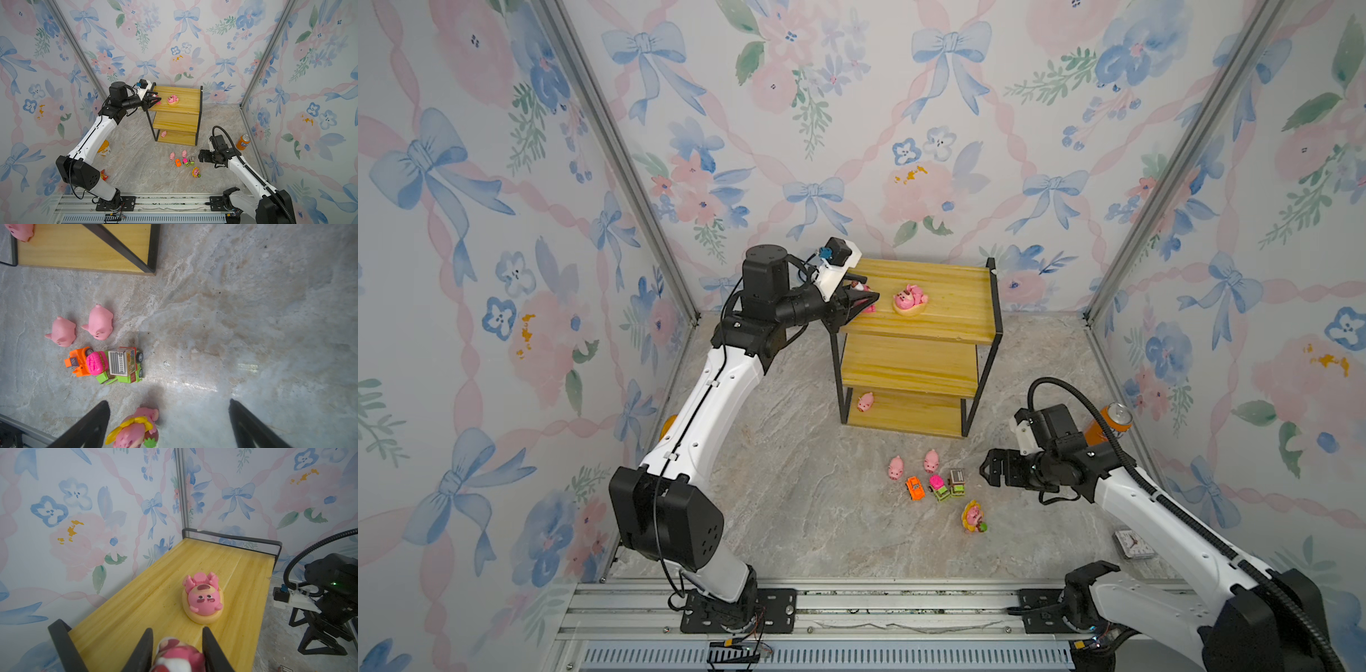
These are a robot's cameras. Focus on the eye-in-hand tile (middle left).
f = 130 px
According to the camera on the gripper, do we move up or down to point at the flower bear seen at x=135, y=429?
down
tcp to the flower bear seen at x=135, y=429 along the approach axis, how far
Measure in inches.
approximately 0.9 inches
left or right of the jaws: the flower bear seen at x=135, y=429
left
